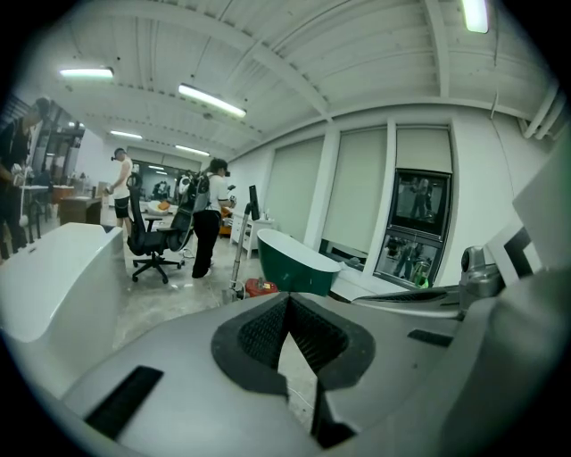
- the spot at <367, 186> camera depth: 1.7 m
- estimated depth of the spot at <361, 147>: 1.7 m
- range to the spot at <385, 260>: 1.5 m
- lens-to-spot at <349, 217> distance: 1.9 m
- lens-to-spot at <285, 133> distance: 2.7 m
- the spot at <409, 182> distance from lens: 1.3 m
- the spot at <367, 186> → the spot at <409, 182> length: 0.6 m
